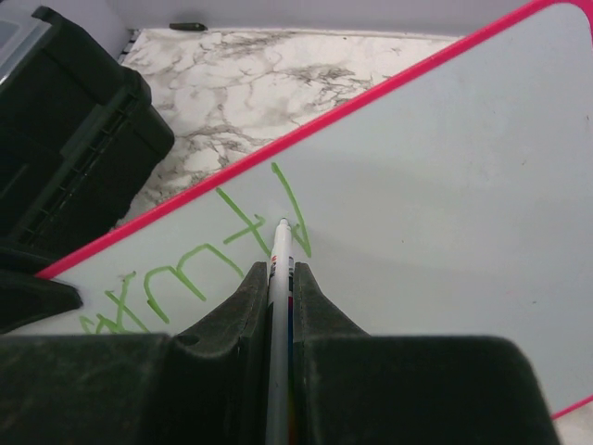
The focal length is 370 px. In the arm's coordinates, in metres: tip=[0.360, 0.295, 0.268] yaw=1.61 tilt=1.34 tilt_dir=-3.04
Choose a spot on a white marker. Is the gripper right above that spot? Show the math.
White marker: pixel (276, 425)
Going straight down, the gripper lands at: (284, 272)
Gap right in the picture ≈ 0.013 m (measured parallel to the ground, though from here the point appears left of the landing spot)
Gap up in the picture ≈ -0.054 m
Picture right, in the arm's axes = (cos(yaw), sin(yaw)) = (cos(1.61), sin(1.61)) = (-0.039, 0.999)
Picture up, in the arm's axes = (-sin(yaw), cos(yaw)) = (-0.999, -0.039)
Move = gap right × picture right + gap up × picture up = 0.013 × (-0.039, 0.999) + (-0.054) × (-0.999, -0.039) = (0.053, 0.015) m
Goal = tip + move = (0.360, 0.295) + (0.053, 0.015) = (0.413, 0.310) m
Distance to move = √(0.053² + 0.015²) = 0.055 m
Lined up (within 0.02 m)? 0.055 ≥ 0.02, so no
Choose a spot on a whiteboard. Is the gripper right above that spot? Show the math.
Whiteboard: pixel (437, 195)
Going straight down, the gripper lands at: (284, 272)
Gap right in the picture ≈ 0.073 m
Gap up in the picture ≈ 0.055 m
Picture right, in the arm's axes = (cos(yaw), sin(yaw)) = (cos(1.61), sin(1.61)) = (-0.039, 0.999)
Picture up, in the arm's axes = (-sin(yaw), cos(yaw)) = (-0.999, -0.039)
Move = gap right × picture right + gap up × picture up = 0.073 × (-0.039, 0.999) + 0.055 × (-0.999, -0.039) = (-0.058, 0.071) m
Goal = tip + move = (0.360, 0.295) + (-0.058, 0.071) = (0.302, 0.366) m
Distance to move = √((-0.058)² + 0.071²) = 0.092 m
Lined up (within 0.02 m)? 0.092 ≥ 0.02, so no
